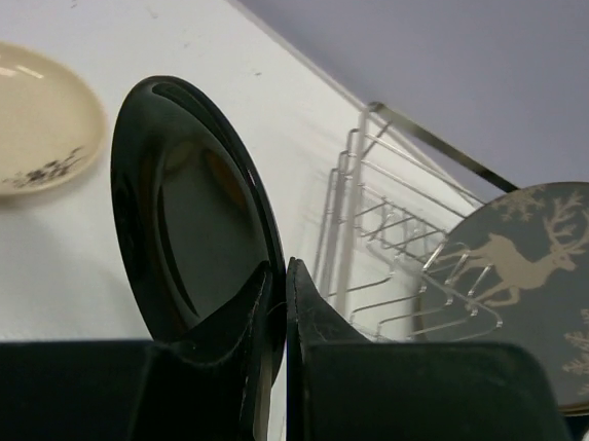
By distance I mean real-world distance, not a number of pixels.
The distance from the spot at pixel x=198, y=2 to the spot at pixel x=69, y=50 is 208mm.
From the viewpoint of this photo, the spot at pixel x=537, y=305 is 337mm away.
The spot at pixel x=25, y=88 lies at roughly 334mm from the camera.
The camera depth at the spot at pixel x=417, y=50 is 527mm.
Looking through the camera, the spot at pixel x=198, y=2 is about 522mm away.
